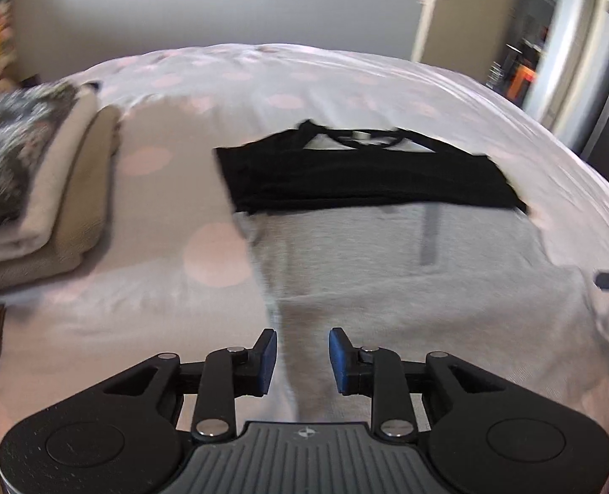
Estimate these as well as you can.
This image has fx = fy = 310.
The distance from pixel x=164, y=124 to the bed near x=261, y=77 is 28.6 cm.
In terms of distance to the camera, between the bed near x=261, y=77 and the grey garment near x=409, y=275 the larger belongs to the bed.
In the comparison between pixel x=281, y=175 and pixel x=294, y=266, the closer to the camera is pixel x=294, y=266.
